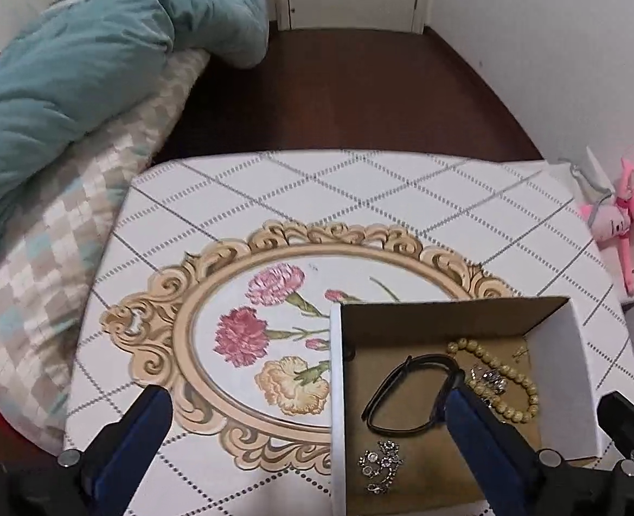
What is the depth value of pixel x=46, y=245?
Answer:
0.272 meters
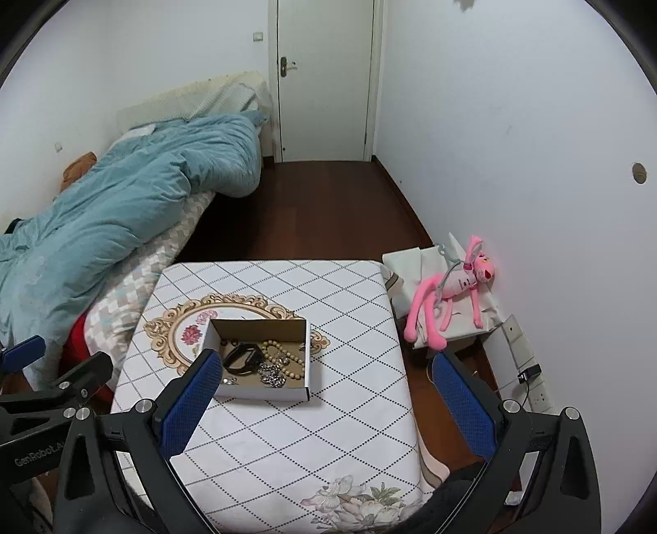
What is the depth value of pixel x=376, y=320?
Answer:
0.503 meters
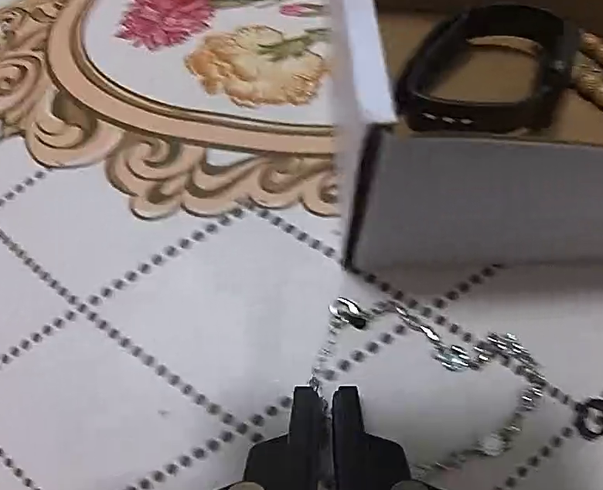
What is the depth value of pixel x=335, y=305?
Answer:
0.138 meters
